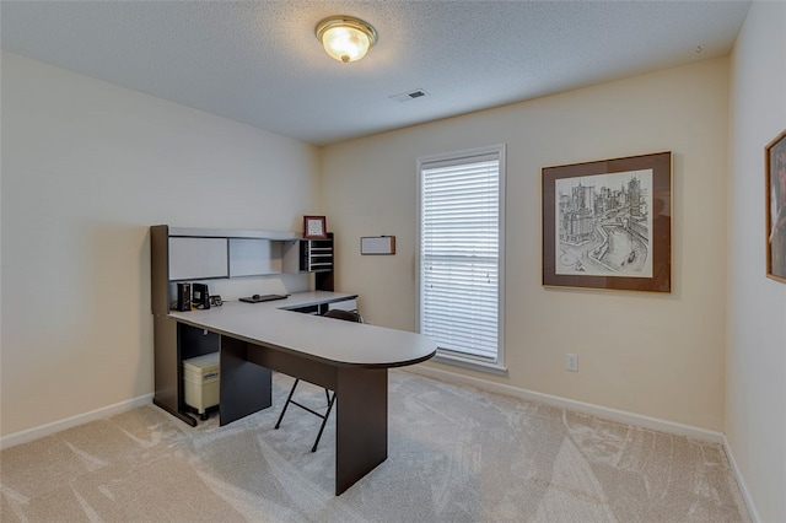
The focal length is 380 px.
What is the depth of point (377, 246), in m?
4.172
